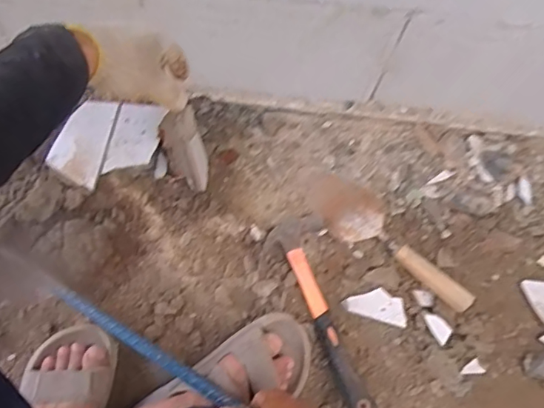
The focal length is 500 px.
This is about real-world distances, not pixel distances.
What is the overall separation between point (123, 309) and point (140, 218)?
0.464 ft

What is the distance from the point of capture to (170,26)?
710mm

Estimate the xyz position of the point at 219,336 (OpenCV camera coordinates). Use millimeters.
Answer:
(-78, 192, 710)

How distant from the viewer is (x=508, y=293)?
2.569ft

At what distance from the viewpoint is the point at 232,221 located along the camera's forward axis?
0.781 meters

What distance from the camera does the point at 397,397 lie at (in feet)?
2.300

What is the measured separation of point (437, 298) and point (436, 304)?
1.0 centimetres

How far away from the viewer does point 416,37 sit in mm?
734

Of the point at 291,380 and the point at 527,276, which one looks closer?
the point at 291,380

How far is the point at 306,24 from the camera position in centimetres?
72.1

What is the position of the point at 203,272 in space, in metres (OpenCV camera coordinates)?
(-0.105, 0.103, 0.737)

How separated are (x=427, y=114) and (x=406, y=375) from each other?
417 millimetres

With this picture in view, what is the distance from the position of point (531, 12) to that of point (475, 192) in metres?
0.263

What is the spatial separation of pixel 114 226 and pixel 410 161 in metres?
0.483

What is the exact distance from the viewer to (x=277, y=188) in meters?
0.810

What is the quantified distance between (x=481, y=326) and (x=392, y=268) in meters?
0.145

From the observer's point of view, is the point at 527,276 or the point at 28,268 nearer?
the point at 28,268

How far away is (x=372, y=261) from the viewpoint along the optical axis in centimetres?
77.0

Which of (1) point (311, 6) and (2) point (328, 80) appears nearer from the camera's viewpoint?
(1) point (311, 6)

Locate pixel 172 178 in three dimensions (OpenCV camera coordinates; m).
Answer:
(-0.158, -0.039, 0.766)

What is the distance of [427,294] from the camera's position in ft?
2.488
